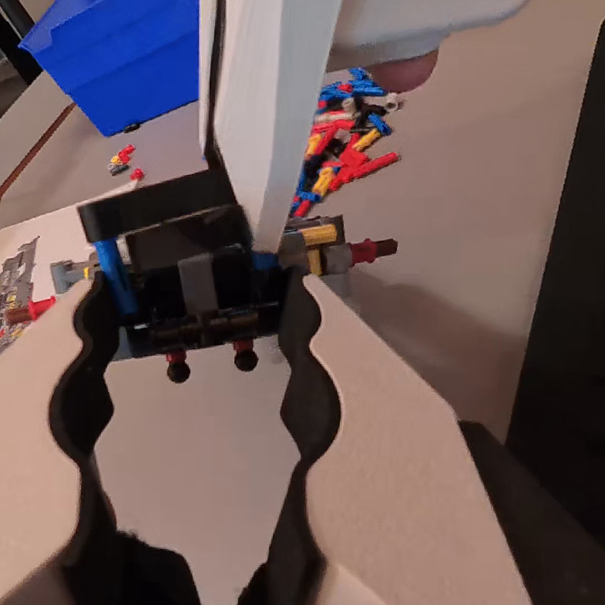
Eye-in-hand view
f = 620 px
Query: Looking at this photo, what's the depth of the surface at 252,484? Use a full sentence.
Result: The estimated depth of the surface at 252,484 from the camera is 24.0 centimeters.
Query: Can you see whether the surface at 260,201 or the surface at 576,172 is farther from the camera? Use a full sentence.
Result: Between the surface at 260,201 and the surface at 576,172, the one lying at greater depth is the surface at 576,172.
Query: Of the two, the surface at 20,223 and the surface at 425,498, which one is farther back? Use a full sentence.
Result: When the surface at 20,223 and the surface at 425,498 are compared by camera distance, the farther is the surface at 20,223.
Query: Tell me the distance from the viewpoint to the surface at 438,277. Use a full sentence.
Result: The camera is separated from the surface at 438,277 by 28.0 centimeters.
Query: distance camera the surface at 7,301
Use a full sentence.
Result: From the viewpoint of this photo, the surface at 7,301 is 42.2 centimeters away.
